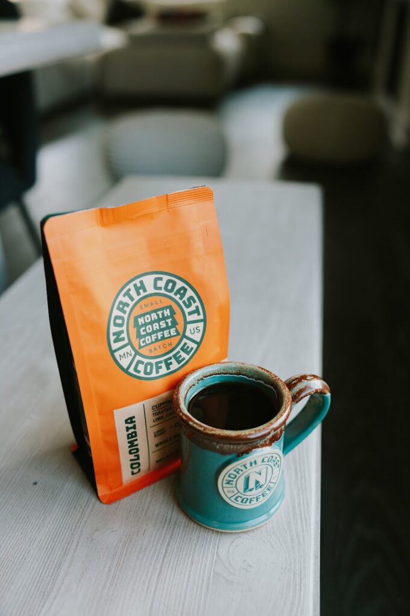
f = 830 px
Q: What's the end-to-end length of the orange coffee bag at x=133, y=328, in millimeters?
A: approx. 220 millimeters
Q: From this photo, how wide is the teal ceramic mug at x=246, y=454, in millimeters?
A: approx. 119 millimeters
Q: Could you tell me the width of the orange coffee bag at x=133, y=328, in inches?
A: approx. 5.1 inches
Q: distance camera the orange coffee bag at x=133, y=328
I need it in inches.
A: approx. 23.3 inches
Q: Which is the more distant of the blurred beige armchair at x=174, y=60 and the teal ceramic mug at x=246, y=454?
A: the blurred beige armchair
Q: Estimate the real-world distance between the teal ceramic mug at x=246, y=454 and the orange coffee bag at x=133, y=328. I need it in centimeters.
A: approx. 12.0 centimeters
